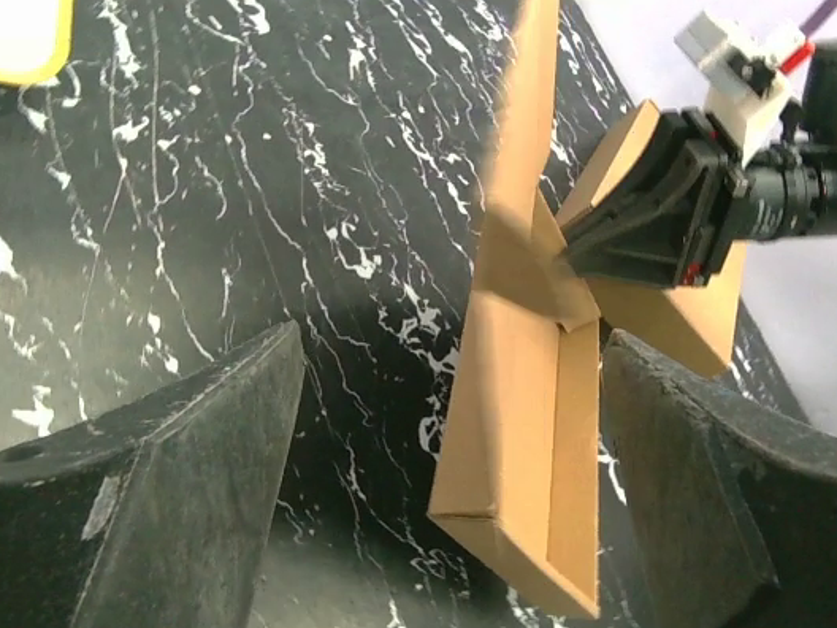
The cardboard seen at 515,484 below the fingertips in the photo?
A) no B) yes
B) yes
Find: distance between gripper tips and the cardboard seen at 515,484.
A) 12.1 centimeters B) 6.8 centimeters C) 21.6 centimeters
C) 21.6 centimeters
